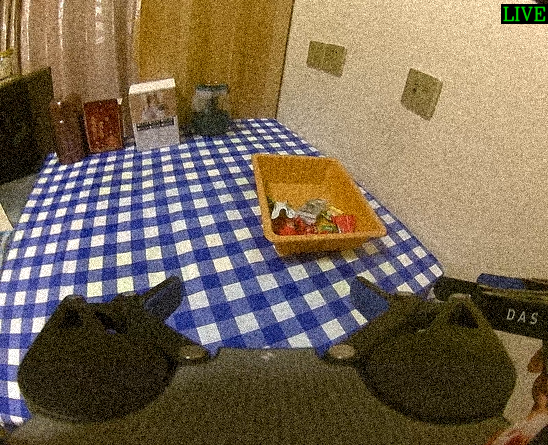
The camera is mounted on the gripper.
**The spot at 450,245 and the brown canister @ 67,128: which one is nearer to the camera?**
Pretty sure it's the spot at 450,245.

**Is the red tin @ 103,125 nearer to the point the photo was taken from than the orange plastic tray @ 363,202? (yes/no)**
No

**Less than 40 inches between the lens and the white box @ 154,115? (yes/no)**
Yes

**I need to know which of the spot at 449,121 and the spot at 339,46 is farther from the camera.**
The spot at 339,46 sits farther back.

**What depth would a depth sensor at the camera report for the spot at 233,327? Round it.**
It's 13 inches away.

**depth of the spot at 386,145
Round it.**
Maybe 21 inches.

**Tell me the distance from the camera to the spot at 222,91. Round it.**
It's about 27 inches away.

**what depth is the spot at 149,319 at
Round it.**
The depth is 3 inches.

